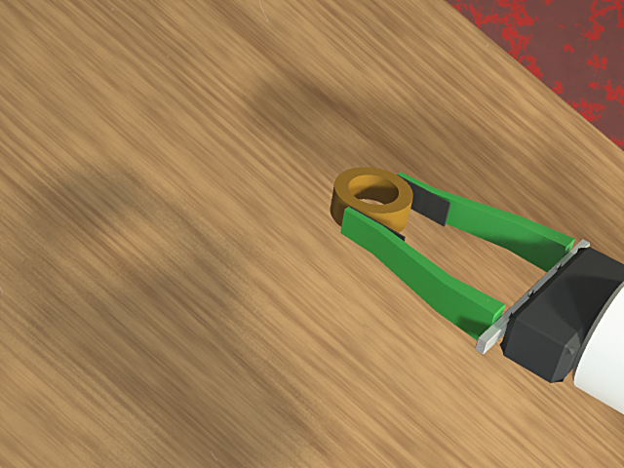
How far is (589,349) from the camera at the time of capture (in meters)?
0.546

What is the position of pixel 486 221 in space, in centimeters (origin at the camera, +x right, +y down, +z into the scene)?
(10.8, -0.8, 64.0)

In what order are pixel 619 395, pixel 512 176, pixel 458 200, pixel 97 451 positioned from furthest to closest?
pixel 512 176 → pixel 97 451 → pixel 458 200 → pixel 619 395

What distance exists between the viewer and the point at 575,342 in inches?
21.50

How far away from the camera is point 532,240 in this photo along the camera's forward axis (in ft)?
2.060

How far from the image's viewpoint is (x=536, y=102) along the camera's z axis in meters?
0.888

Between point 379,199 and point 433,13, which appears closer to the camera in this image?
point 379,199

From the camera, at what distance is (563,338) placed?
1.783ft

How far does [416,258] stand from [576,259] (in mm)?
95

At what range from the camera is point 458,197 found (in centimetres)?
64.6

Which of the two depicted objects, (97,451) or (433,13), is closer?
(97,451)

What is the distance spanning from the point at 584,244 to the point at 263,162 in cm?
29.6

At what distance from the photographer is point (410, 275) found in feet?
1.954

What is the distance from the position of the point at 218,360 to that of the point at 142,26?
281 mm

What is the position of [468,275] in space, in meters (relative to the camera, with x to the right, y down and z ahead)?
(0.128, 0.034, 0.840)

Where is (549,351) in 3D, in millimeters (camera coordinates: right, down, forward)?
(127, 63, 548)

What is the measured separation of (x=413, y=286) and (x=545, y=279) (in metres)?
0.077

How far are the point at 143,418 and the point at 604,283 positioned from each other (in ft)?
1.190

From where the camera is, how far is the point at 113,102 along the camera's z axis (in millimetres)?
825

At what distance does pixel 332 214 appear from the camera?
0.643 m

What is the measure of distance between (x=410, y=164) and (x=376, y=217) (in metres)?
0.240

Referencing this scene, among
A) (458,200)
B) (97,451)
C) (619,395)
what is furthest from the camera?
(97,451)
